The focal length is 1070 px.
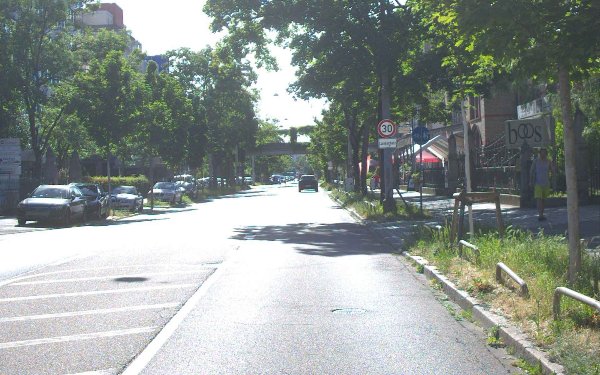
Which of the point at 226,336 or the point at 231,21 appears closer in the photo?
the point at 226,336

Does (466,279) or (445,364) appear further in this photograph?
(466,279)

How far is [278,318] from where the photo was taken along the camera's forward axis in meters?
10.7

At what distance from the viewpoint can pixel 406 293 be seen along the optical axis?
1295 centimetres

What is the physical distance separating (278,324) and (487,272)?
393cm

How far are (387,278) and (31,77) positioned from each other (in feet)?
164

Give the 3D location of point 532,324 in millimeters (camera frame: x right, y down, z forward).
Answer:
(2048, 1221, 9334)

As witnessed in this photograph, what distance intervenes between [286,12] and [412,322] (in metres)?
25.1

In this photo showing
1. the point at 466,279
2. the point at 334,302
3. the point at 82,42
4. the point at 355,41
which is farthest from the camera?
the point at 82,42

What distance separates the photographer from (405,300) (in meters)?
12.3

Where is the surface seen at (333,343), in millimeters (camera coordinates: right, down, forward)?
(304, 1368, 9234)

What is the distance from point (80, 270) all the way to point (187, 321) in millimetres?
5558

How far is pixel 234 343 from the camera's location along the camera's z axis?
9211mm

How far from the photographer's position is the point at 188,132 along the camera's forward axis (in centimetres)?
7366

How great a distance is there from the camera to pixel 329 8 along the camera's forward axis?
3228 centimetres

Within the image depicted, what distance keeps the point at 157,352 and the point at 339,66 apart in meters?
26.1

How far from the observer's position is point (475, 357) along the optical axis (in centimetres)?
858

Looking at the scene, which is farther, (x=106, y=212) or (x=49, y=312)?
(x=106, y=212)

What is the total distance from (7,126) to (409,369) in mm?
56496

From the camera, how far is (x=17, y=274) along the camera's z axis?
15.4 m

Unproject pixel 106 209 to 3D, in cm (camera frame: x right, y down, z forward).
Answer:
(-790, 104, 4411)

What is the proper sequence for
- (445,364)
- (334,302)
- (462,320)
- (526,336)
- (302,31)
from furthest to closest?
(302,31), (334,302), (462,320), (526,336), (445,364)

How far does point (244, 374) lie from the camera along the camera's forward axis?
7.78 metres
